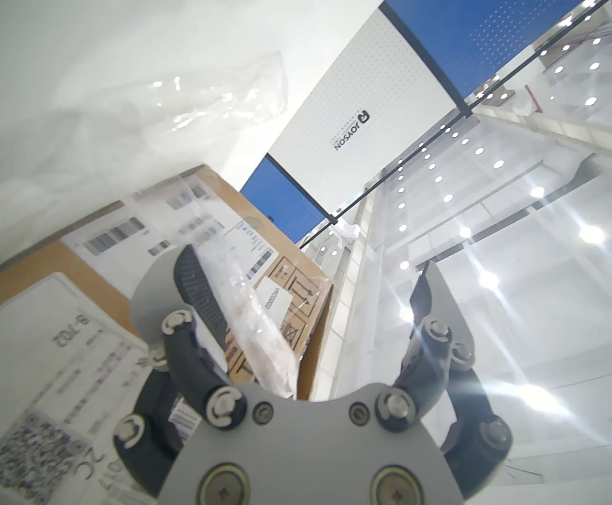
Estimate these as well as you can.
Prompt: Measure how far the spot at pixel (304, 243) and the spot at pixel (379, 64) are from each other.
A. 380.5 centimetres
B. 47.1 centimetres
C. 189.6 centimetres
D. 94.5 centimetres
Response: C

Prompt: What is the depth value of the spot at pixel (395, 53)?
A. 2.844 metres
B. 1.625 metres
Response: B

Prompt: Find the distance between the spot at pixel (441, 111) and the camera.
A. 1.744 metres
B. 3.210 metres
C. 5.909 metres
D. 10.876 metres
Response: A

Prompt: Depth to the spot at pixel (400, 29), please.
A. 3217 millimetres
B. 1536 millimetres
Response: B

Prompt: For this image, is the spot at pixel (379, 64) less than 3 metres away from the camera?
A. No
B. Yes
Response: B

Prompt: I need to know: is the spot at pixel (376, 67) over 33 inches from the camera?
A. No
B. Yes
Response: B

